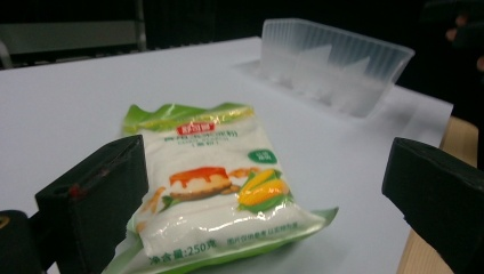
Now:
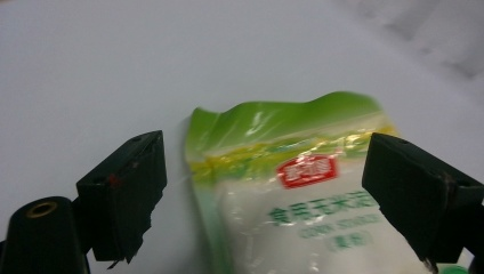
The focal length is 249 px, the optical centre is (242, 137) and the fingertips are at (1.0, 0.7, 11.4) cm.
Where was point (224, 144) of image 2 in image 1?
[148, 119]
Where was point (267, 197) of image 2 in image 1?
[167, 137]
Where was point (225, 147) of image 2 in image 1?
[148, 121]
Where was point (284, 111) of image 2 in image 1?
[190, 109]
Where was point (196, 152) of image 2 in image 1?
[131, 123]
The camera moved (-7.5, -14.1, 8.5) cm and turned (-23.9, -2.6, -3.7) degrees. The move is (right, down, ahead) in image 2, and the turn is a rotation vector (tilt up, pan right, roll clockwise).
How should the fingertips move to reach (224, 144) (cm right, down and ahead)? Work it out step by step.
Same point in image 1: (148, 119)
Lens distortion: small
Corrected for the turn = (148, 119) rotated by (23.9, 2.6, 3.7) degrees = (154, -1)
Parallax in y = -1 - 144 = -145 px
Pixels from centre = -1 - 137 = -138 px
Depth = (focal length * move down - pixels from centre * move ahead) / parallax = (249 * (-14.1) - (-138) * 8.5) / (-145) = (-3510.9 - (-1173)) / (-145) = -2337.9 / (-145) = 16.1 cm
Right of the camera = (x - centre x) * depth / focal length = (224 - 242) * 16.1 / 249 = -1.2 cm
Down from the camera = (y - centre y) * depth / focal length = (144 - 137) * 16.1 / 249 = 0.5 cm
From the fingertips = (right, down, depth) - fingertips = (-1.2, 0.5, 16.1) - (1.0, 0.7, 11.4) = (-2.2, -0.2, 4.7) cm
If I closed now, would that point be between the fingertips? no
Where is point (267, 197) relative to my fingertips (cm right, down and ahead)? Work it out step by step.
Same point in image 1: (167, 137)
Lens distortion: small
Corrected for the turn = (167, 137) rotated by (23.9, 2.6, 3.7) degrees = (176, 22)
Parallax in y = 22 - 197 = -175 px
Pixels from centre = 22 - 137 = -115 px
Depth = (focal length * move down - pixels from centre * move ahead) / parallax = (249 * (-14.1) - (-115) * 8.5) / (-175) = (-3510.9 - (-977.5)) / (-175) = -2533.4 / (-175) = 14.5 cm
Right of the camera = (x - centre x) * depth / focal length = (267 - 242) * 14.5 / 249 = 1.5 cm
Down from the camera = (y - centre y) * depth / focal length = (197 - 137) * 14.5 / 249 = 3.5 cm
From the fingertips = (right, down, depth) - fingertips = (1.5, 3.5, 14.5) - (1.0, 0.7, 11.4) = (0.5, 2.8, 3.1) cm
If I closed now, would that point be between the fingertips? no
